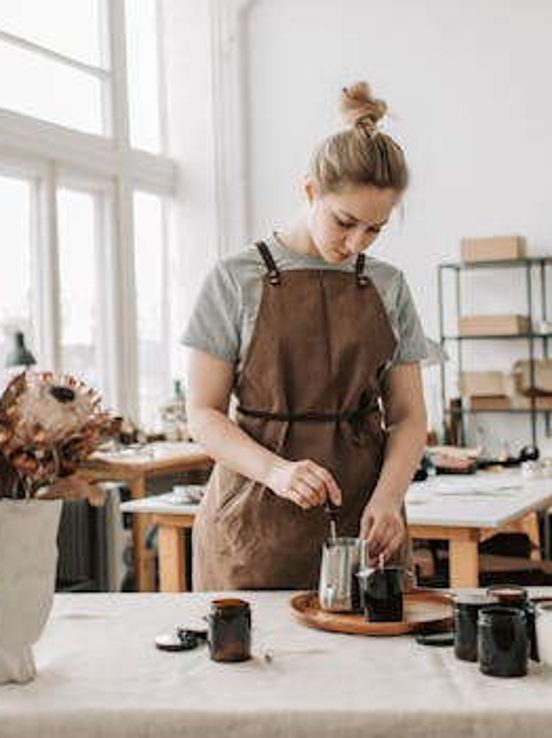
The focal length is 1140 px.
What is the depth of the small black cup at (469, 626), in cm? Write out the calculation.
Endpoints: (485, 591), (461, 660)
Real size ~ 9.7 cm
Size in pixels = sqrt((485 - 461)**2 + (660 - 591)**2) = 73 px
Depth = focal length * real size / size in pixels = 1140 * 9.7 / 73 = 151.5 cm
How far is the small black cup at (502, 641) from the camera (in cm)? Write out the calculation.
Endpoints: (502, 606), (502, 678)
Real size ~ 9.0 cm
Size in pixels = 678 - 606 = 72 px
Depth = focal length * real size / size in pixels = 1140 * 9.0 / 72 = 142.5 cm
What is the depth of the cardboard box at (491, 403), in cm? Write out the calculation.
Endpoints: (467, 404), (510, 403)
Real size ~ 25.1 cm
Size in pixels = sqrt((510 - 467)**2 + (404 - 403)**2) = 43 px
Depth = focal length * real size / size in pixels = 1140 * 25.1 / 43 = 665.4 cm
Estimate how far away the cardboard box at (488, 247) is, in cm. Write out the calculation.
Endpoints: (458, 250), (526, 247)
Real size ~ 39.3 cm
Size in pixels = sqrt((526 - 458)**2 + (250 - 247)**2) = 68 px
Depth = focal length * real size / size in pixels = 1140 * 39.3 / 68 = 658.9 cm
